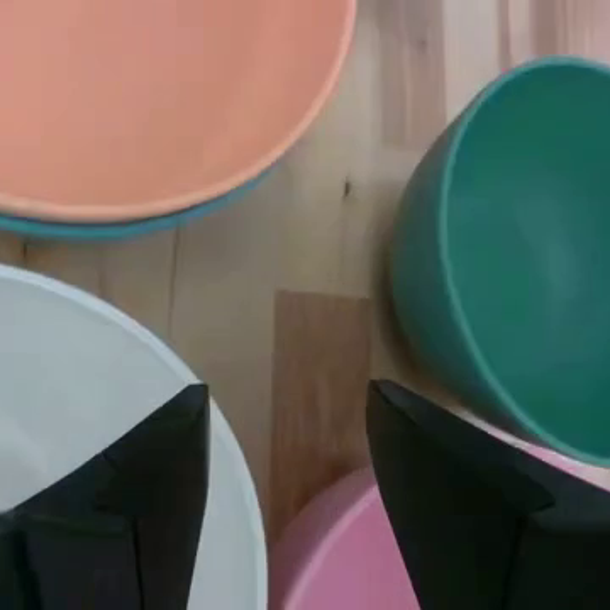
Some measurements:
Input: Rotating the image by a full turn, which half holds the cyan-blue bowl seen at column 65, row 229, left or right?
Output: Left
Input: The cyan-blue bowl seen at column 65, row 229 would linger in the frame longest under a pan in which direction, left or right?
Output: Left
